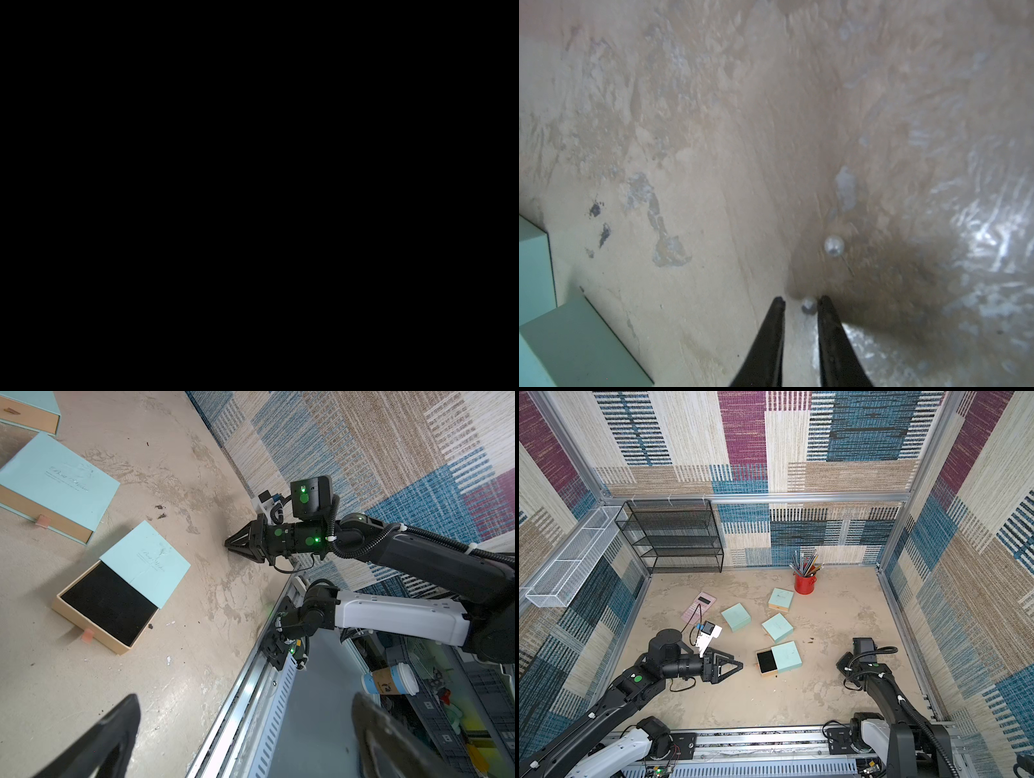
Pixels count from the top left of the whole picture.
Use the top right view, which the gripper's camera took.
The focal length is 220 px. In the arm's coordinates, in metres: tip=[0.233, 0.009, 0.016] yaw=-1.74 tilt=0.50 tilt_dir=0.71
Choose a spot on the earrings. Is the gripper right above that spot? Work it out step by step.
Earrings: pixel (834, 246)
Spot straight below the gripper: (807, 305)
Offset right in the image ≈ 0.012 m
Offset up in the image ≈ 0.028 m
Image right, in the arm's axes = (cos(yaw), sin(yaw)) = (cos(-1.74), sin(-1.74)) = (-0.168, -0.986)
Image up, in the arm's axes = (-sin(yaw), cos(yaw)) = (0.986, -0.168)
Move = offset right × image right + offset up × image up = 0.012 × (-0.168, -0.986) + 0.028 × (0.986, -0.168) = (0.026, -0.017) m
Goal = tip + move = (0.233, 0.009) + (0.026, -0.017) = (0.259, -0.008) m
Length of the move = √(0.026² + (-0.017)²) = 0.031 m
Lined up (within 0.02 m)? 0.031 ≥ 0.02, so no
